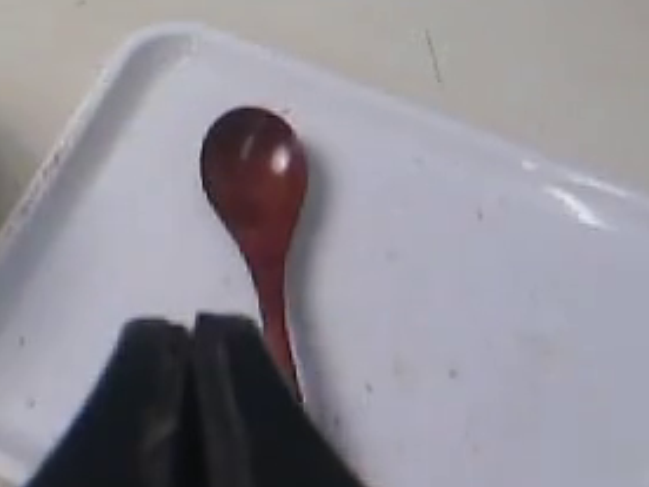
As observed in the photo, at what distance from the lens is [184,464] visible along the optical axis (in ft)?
0.307

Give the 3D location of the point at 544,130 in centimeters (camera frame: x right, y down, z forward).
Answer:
(8.6, -4.5, 46.4)

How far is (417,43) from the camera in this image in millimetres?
478

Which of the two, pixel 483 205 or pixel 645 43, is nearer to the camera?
pixel 483 205

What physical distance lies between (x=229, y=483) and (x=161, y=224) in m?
0.334

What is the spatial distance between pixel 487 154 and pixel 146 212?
13.2 centimetres

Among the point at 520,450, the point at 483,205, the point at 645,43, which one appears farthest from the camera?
the point at 645,43

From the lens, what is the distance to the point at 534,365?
0.412m

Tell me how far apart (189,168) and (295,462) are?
34.6 centimetres

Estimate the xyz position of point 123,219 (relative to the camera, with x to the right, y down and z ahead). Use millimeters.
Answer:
(-72, -8, 414)

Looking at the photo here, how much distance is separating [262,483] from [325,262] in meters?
0.332

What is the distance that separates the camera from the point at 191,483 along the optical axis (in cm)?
9.7

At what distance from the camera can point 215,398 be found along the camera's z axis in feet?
0.324

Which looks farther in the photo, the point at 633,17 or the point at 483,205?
the point at 633,17

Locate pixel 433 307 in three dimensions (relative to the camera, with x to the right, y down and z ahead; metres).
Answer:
(0.038, 0.021, 0.417)

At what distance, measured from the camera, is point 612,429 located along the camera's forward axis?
40.5 cm

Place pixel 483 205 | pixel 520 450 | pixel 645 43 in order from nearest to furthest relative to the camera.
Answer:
pixel 520 450, pixel 483 205, pixel 645 43

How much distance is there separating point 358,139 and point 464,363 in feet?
0.309

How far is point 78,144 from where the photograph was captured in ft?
1.369

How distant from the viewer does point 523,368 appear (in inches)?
16.18

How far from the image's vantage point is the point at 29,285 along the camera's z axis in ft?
1.300

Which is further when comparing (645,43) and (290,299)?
(645,43)

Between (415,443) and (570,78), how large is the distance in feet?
0.565
